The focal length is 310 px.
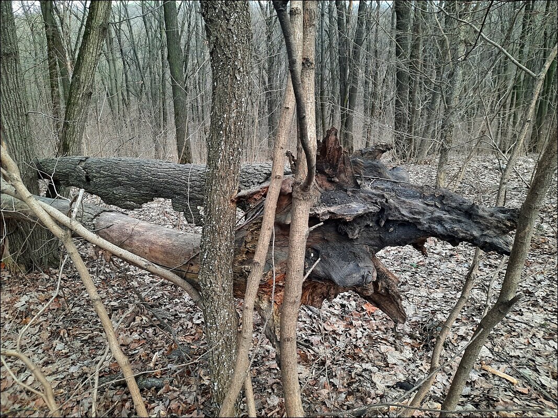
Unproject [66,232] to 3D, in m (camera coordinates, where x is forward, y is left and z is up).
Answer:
(2.21, 1.49, -0.17)

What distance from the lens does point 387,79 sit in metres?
11.8

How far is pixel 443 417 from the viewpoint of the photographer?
2.37 metres

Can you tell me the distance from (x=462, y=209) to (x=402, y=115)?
30.6 feet

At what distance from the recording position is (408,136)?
17.6 ft

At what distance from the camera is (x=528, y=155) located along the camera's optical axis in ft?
32.5

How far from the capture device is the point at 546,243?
17.1 ft

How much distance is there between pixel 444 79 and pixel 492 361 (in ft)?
19.3

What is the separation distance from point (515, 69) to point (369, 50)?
552 cm

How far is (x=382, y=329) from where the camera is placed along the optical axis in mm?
3896

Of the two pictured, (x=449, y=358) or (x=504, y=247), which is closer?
(x=504, y=247)

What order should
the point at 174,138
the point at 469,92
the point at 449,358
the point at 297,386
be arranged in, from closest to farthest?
the point at 297,386
the point at 449,358
the point at 469,92
the point at 174,138

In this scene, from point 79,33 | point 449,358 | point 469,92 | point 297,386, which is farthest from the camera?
point 79,33

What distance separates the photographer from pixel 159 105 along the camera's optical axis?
15359 mm

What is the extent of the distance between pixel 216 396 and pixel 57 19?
38.0 feet

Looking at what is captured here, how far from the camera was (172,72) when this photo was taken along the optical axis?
10.2 metres

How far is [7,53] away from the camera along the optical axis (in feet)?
12.0

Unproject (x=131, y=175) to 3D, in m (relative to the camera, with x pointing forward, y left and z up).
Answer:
(4.39, 2.06, 0.46)

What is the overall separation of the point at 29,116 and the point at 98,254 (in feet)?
7.26

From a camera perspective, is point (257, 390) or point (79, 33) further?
point (79, 33)

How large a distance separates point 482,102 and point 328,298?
105 inches

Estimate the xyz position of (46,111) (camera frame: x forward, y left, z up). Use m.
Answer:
(6.61, 4.90, 2.06)

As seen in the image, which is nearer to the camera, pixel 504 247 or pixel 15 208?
pixel 504 247
